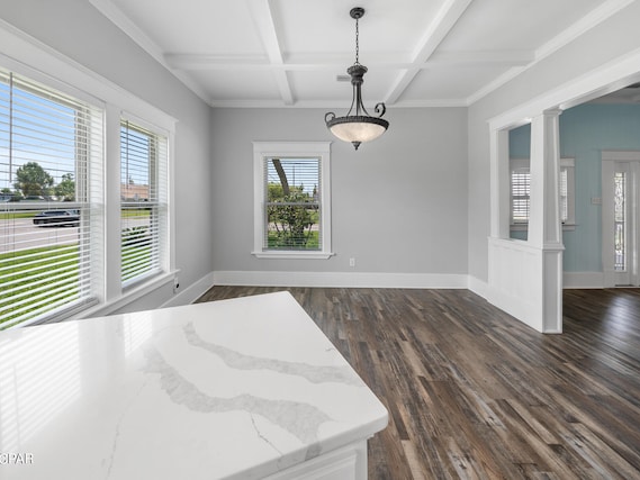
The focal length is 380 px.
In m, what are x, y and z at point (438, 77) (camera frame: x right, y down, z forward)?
(1.42, -1.97, 4.57)

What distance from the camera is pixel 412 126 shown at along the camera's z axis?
558 centimetres

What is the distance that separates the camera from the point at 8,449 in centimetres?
54

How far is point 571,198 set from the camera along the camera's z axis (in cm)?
571

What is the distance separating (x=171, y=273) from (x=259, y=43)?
2.56 metres

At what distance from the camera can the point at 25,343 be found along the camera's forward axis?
3.25ft

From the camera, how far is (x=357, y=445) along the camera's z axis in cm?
65

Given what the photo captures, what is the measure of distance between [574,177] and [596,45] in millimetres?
3054

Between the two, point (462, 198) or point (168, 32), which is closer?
point (168, 32)

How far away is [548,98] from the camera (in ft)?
12.2

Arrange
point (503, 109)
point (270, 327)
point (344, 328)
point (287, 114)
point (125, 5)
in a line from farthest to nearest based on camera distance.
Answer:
point (287, 114) → point (503, 109) → point (344, 328) → point (125, 5) → point (270, 327)

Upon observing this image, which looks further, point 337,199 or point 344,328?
point 337,199

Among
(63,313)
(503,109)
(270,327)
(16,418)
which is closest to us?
(16,418)

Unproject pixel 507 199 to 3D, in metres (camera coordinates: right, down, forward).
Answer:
(2.35, -0.51, 4.76)

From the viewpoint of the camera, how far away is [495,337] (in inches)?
143

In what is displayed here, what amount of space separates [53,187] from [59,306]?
778mm

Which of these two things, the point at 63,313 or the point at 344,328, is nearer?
the point at 63,313

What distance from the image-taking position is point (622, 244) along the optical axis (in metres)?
5.83

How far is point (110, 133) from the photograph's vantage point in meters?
2.91

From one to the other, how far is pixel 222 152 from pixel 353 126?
2979 mm

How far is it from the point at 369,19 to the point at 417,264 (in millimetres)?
3528

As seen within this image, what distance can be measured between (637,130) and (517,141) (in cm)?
181

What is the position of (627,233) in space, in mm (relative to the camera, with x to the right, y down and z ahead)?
(4682, -103, 5829)
